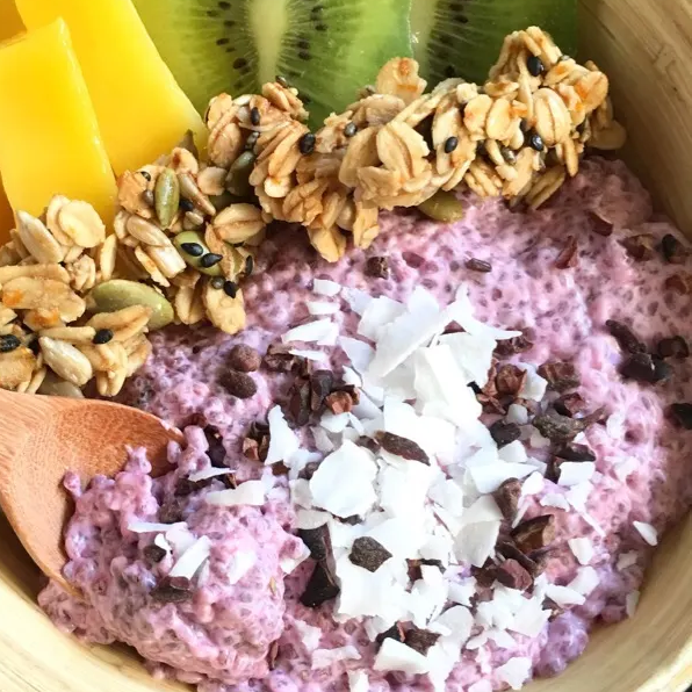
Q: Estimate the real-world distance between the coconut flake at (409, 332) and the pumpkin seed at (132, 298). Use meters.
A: 0.044 metres
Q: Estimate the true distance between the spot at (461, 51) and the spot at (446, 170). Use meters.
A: 0.039 metres
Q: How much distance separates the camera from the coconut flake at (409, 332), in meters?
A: 0.264 metres
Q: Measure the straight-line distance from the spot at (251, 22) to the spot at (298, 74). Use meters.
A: 0.012 metres
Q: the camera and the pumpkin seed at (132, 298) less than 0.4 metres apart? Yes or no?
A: yes
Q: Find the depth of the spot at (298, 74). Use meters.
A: 0.288 metres
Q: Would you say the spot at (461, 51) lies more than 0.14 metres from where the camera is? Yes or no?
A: yes
